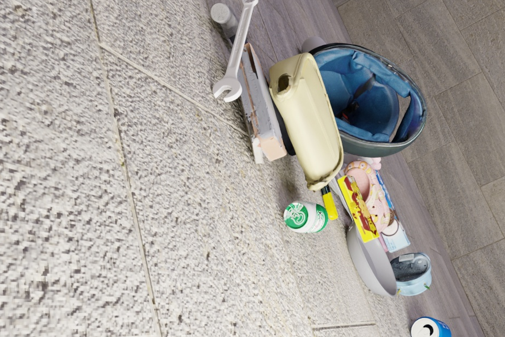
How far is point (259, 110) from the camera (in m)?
0.814
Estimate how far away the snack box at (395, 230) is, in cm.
133.5
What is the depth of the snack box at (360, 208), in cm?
109.1
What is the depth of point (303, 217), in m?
0.825
